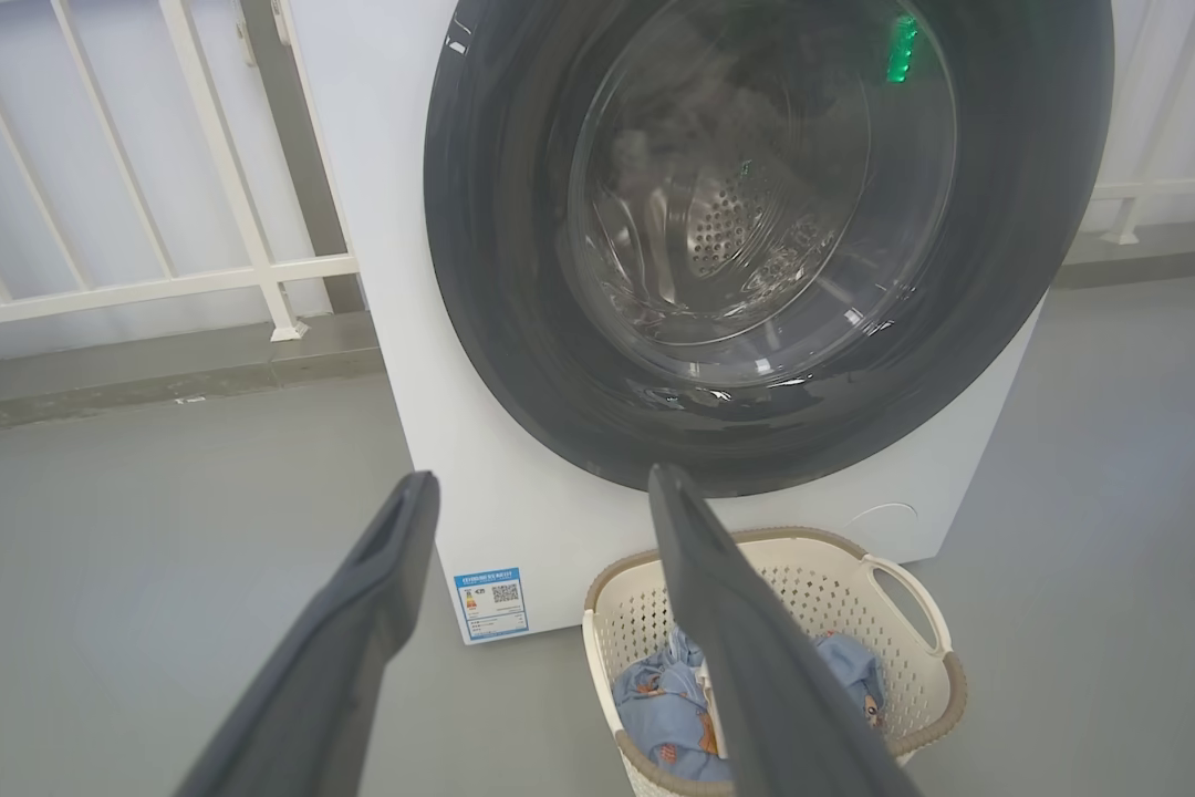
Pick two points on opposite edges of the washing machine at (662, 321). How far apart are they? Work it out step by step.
Real size ~ 50.3 cm
Edge pixels: (374, 321), (1034, 321)
Size in the image = 1034 - 374 = 660 px
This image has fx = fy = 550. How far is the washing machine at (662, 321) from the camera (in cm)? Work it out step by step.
Depth = focal length * real size / size in the image = 550 * 50.3 / 660 = 41.9 cm
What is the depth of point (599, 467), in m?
0.441
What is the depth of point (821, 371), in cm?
45.6
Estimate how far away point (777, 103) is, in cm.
39.5
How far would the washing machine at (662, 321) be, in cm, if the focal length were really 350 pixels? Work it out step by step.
Depth = focal length * real size / size in the image = 350 * 50.3 / 660 = 26.7 cm
